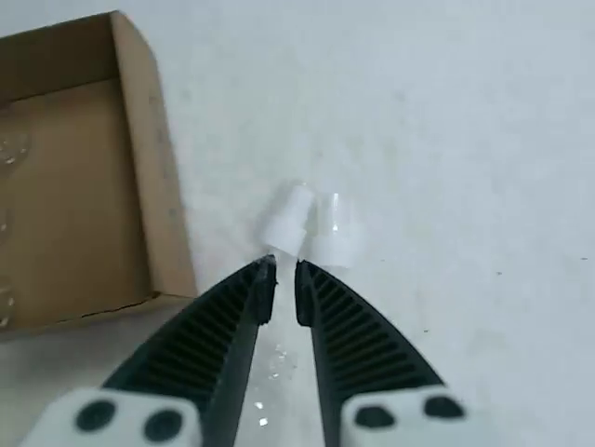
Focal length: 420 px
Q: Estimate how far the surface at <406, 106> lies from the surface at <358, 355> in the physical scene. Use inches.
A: approx. 7.8 inches
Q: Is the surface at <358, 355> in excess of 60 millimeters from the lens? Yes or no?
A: yes
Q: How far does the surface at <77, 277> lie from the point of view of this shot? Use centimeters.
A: approx. 24.2 centimeters
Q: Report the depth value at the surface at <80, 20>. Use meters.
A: approx. 0.221 meters
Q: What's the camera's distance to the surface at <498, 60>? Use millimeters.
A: approx. 262 millimeters
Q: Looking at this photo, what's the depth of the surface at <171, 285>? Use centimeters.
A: approx. 20.5 centimeters
